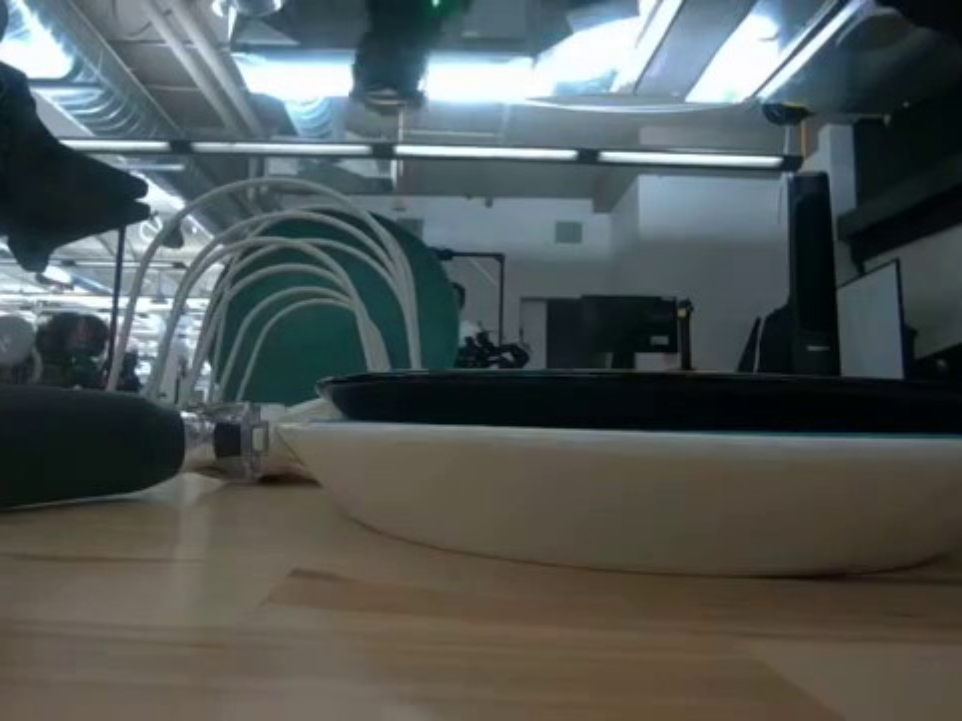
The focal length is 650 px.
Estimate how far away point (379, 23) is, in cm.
59.1
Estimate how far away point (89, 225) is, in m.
0.46
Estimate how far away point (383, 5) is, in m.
0.52
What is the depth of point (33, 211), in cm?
46.0
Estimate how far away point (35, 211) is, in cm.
46.0
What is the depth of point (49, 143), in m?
0.42
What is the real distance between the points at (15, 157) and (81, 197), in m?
0.04
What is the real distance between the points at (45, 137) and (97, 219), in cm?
6.5
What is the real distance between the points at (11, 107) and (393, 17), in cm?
29.7
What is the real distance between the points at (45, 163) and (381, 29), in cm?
26.4
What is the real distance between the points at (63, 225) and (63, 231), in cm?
0.5
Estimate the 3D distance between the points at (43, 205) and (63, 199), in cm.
1.3
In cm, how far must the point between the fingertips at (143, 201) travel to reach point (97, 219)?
3.6
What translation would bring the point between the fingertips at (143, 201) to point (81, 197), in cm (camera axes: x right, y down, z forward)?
-2.3, 0.7, -4.0
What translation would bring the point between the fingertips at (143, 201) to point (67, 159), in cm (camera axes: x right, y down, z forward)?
-3.3, -1.8, -3.8
